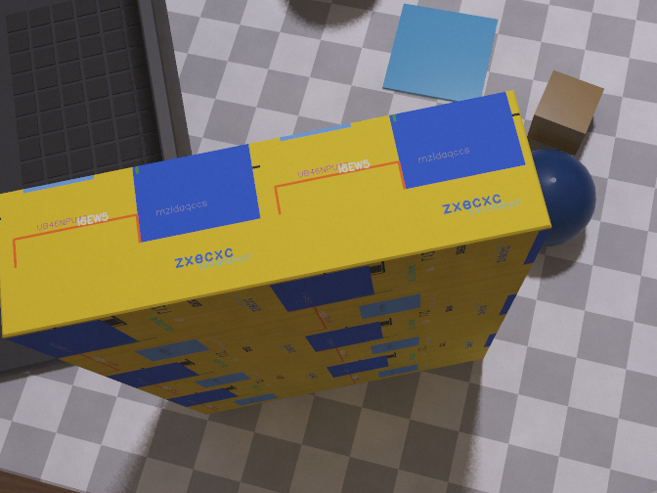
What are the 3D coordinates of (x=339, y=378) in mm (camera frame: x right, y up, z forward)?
(7, -84, 515)

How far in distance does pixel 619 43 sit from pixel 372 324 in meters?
0.365

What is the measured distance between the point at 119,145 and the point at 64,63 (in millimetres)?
88

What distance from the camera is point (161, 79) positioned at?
0.413 meters

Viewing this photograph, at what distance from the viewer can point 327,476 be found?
0.540m

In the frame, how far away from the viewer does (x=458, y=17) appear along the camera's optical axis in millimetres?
630

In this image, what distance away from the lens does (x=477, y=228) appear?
0.917ft

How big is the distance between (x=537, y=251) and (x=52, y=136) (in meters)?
0.437

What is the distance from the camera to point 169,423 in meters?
0.562

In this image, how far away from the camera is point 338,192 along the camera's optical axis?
0.289m

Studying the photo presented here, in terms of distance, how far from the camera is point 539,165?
522 millimetres

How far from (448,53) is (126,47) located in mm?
252

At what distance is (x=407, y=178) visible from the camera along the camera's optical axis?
0.943 feet

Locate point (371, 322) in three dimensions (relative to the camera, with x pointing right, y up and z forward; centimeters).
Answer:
(2.0, -3.5, 37.2)

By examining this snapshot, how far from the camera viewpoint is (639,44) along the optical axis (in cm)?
61.0

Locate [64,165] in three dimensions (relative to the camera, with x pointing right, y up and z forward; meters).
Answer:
(-0.198, 0.061, 0.613)

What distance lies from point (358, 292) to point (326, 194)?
0.157 feet

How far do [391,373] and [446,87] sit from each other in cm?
22.5
